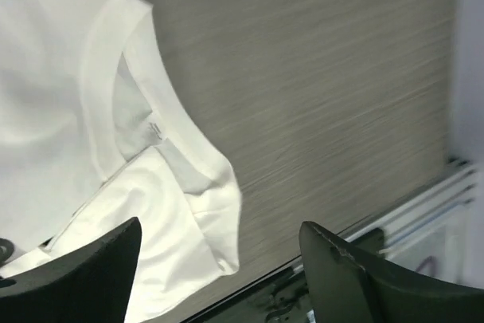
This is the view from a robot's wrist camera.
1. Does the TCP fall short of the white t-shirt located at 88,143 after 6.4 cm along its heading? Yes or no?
yes
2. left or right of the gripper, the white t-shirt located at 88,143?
The answer is left.
